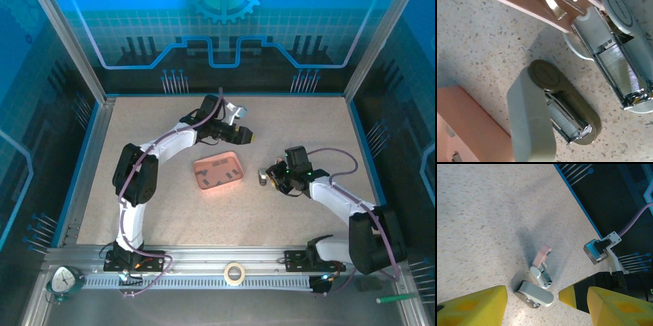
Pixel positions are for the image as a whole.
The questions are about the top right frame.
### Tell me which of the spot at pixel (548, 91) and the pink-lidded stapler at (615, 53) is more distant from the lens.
the spot at pixel (548, 91)

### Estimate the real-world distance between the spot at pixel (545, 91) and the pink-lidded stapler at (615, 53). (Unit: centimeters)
about 5.0 centimeters

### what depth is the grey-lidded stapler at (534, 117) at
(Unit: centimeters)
about 11.6 centimeters

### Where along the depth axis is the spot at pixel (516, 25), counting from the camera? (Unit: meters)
about 0.161 meters

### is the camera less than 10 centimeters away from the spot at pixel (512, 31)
no

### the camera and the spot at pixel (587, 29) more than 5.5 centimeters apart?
yes

